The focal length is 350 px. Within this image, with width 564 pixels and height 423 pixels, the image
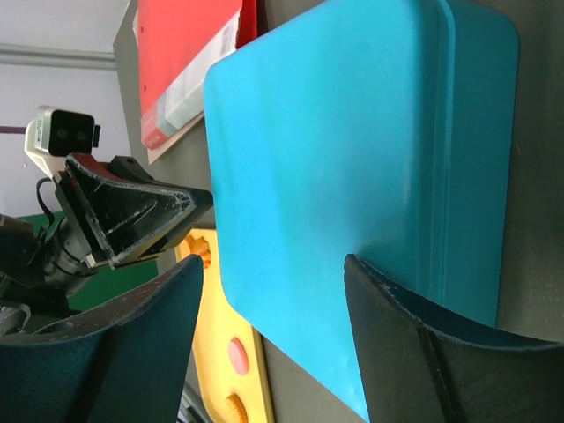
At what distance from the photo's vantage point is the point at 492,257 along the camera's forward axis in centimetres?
15.4

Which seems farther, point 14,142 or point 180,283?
point 14,142

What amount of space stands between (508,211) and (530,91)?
0.05m

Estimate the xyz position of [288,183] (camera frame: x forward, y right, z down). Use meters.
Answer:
(0.176, 0.003, -0.016)

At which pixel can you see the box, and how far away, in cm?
(335, 132), 14.1 cm

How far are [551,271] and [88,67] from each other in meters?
0.89

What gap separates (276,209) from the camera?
190mm

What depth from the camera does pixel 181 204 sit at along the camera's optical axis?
258 millimetres

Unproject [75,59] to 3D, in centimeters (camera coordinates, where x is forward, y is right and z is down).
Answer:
(73.4, -44.4, -33.3)

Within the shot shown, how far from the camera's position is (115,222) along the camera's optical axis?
0.28 metres

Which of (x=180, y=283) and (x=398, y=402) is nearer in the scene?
(x=398, y=402)

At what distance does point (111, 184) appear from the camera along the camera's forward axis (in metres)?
0.27

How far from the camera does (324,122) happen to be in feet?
0.47

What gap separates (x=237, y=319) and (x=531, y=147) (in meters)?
0.35

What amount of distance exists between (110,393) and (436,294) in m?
0.11

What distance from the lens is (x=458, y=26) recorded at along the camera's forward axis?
114 millimetres

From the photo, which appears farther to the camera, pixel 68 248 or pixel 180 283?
pixel 68 248

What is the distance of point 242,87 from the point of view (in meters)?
0.20
